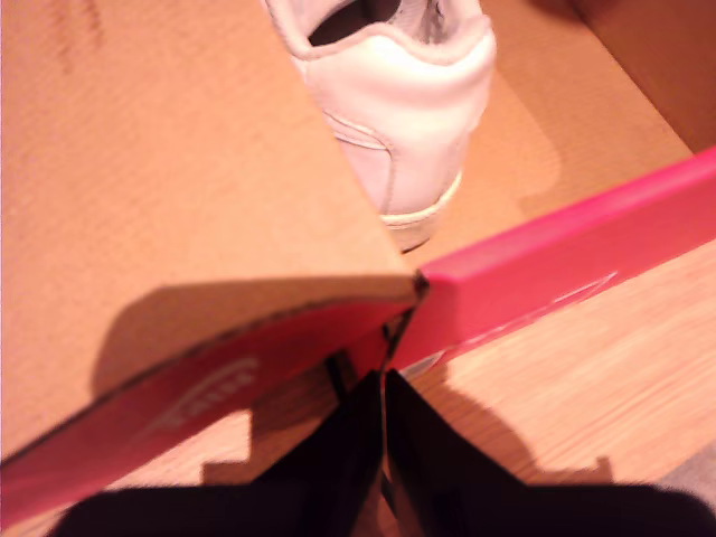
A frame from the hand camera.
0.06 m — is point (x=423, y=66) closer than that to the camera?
nope
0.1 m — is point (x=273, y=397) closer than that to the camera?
nope
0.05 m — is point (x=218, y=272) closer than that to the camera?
nope
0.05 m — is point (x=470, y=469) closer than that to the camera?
nope
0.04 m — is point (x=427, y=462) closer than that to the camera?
nope
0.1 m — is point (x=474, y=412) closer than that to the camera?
nope
